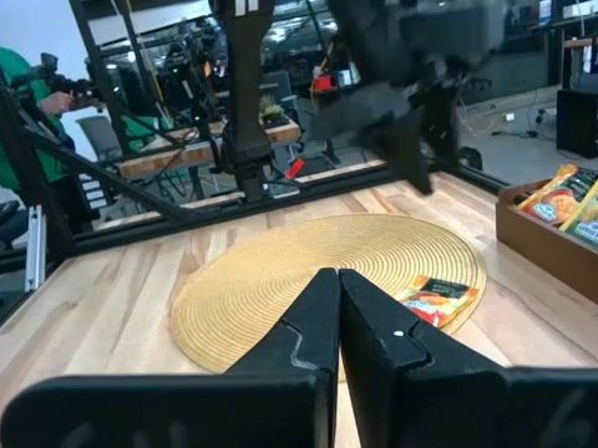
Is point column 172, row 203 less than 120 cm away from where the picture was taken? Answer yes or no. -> yes
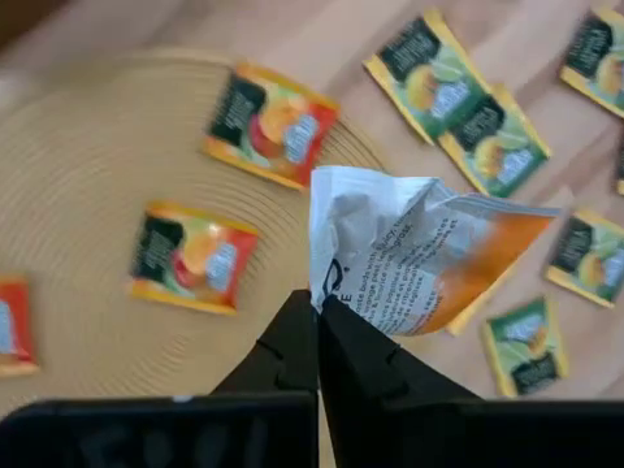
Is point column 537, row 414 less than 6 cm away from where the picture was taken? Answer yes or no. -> yes
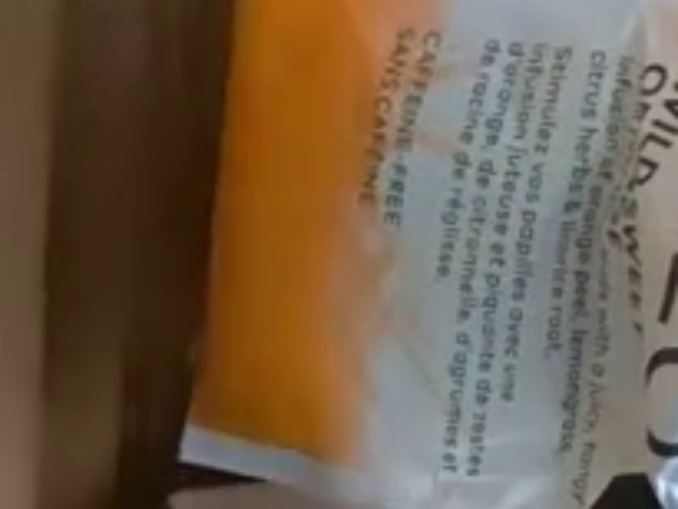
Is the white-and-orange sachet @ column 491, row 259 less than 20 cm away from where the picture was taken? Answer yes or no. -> yes
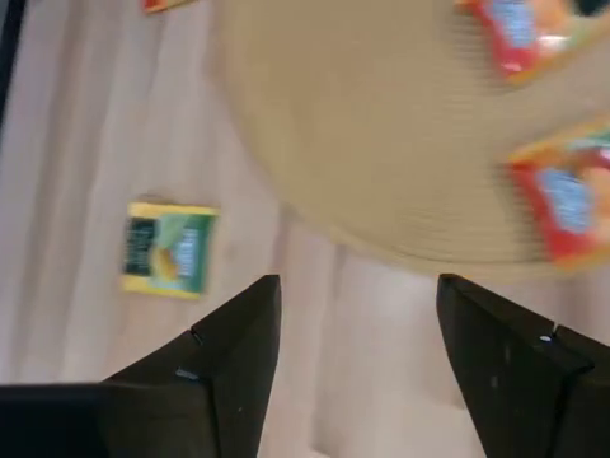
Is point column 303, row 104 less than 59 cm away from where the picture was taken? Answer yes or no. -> yes
